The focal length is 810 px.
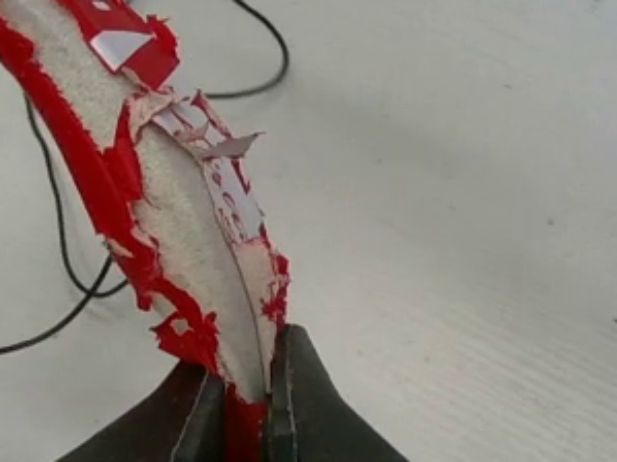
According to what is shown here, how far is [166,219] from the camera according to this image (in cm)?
11.3

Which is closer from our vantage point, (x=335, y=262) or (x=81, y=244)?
(x=335, y=262)

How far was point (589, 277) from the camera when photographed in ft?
1.157

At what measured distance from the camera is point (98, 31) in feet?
0.378

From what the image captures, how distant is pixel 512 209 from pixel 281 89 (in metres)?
0.127

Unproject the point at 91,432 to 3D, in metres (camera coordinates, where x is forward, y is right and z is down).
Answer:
(0.372, -0.101, 0.094)

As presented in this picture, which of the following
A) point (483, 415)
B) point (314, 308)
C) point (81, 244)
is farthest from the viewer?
point (81, 244)

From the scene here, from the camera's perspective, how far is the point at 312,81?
0.403m

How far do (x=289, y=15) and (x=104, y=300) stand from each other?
0.171 meters

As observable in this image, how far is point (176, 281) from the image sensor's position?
4.45 inches

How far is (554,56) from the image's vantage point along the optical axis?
0.384 metres

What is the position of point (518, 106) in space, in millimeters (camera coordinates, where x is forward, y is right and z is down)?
(380, 98, -58)

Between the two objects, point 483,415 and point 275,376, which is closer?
point 275,376

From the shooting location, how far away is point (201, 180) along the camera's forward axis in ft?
0.380

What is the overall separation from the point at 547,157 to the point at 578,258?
0.161 ft

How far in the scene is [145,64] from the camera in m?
0.118

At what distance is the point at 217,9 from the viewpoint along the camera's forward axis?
0.425 meters

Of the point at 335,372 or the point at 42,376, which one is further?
the point at 42,376

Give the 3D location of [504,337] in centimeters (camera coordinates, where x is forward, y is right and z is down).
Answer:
(35.1, 8.5, 4.6)

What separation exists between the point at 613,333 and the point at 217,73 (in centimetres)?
22.6

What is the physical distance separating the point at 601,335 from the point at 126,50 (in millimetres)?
282

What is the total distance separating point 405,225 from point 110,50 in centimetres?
27.0

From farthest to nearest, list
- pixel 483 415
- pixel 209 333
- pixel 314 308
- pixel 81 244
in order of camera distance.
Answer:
pixel 81 244 → pixel 314 308 → pixel 483 415 → pixel 209 333
